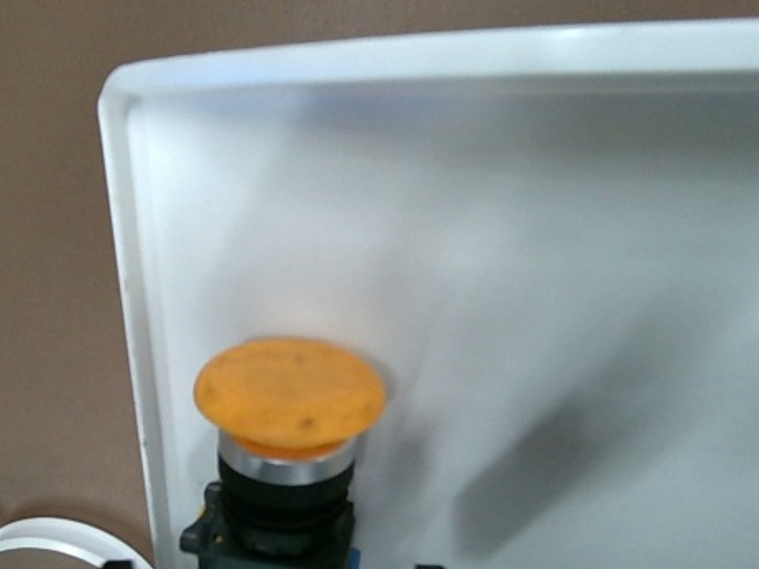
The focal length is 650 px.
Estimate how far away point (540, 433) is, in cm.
15.1
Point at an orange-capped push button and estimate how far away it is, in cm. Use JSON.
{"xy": [288, 396], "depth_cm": 13.1}
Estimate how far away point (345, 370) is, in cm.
14.0
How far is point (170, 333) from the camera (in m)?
0.15
